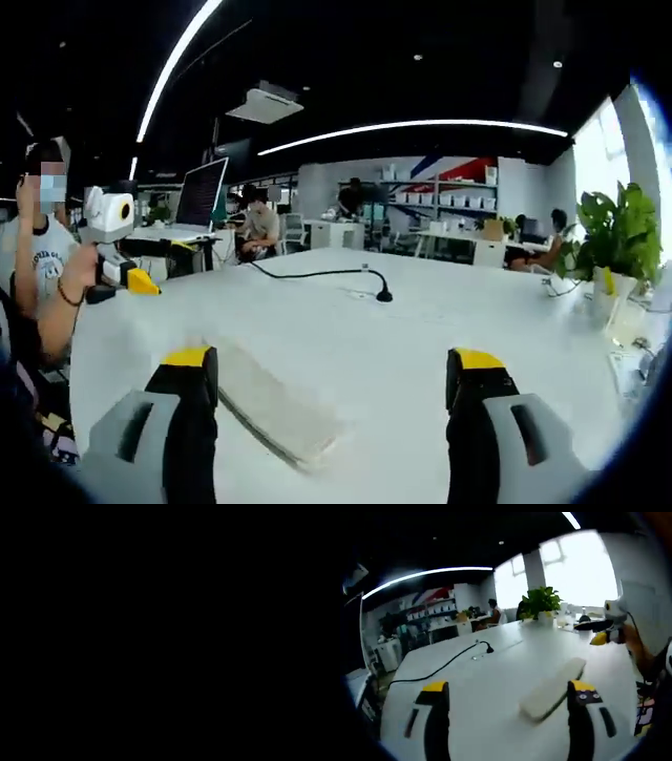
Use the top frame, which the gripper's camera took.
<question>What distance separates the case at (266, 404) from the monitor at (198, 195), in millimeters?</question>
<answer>About 725 millimeters.</answer>
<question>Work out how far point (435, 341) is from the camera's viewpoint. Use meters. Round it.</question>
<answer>It's 0.31 meters away.</answer>
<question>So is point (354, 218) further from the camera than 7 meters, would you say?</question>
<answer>nope</answer>
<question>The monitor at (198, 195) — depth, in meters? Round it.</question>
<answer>It's 0.67 meters away.</answer>
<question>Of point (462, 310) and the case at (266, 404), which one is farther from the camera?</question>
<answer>point (462, 310)</answer>
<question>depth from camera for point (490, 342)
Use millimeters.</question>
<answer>Depth: 278 millimeters.</answer>
